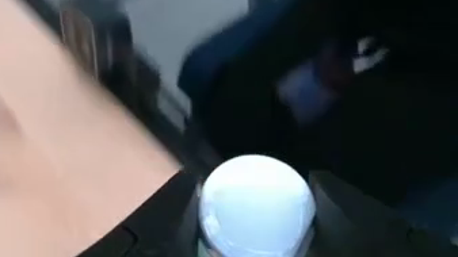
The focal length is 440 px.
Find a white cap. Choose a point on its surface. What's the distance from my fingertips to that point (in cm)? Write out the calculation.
Where the fingertips would meet: pixel (255, 194), depth ≈ 11.0 cm
White cap: pixel (258, 207), depth ≈ 10.1 cm
Ahead = object depth - fingertip depth = 10.1 - 11.0 = -0.9 cm
Right of the fingertips ≈ 0.0 cm
Down from the fingertips ≈ 0.2 cm
Total distance = sqrt(ahead^2 + right^2 + down^2) = sqrt((-0.9)^2 + 0.0^2 + 0.2^2) = 0.9 cm
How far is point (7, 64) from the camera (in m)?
0.314
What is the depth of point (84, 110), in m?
0.290
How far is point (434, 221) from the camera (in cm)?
55.7
